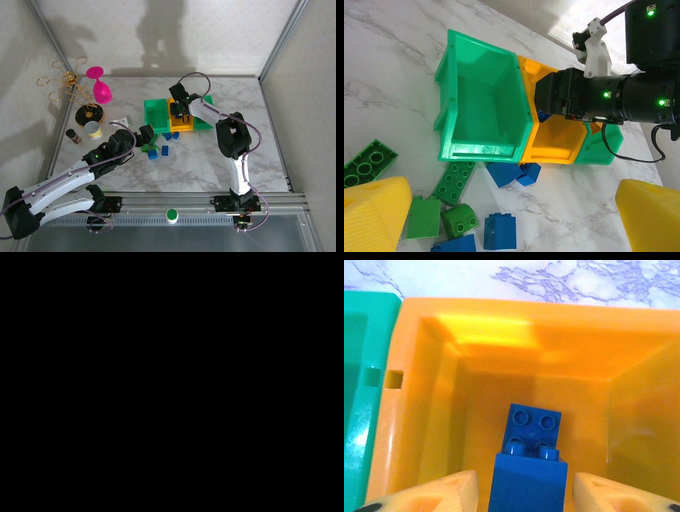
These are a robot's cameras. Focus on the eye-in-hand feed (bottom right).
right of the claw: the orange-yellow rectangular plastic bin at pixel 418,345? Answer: no
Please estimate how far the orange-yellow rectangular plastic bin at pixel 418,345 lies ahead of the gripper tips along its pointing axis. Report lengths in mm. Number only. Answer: 15
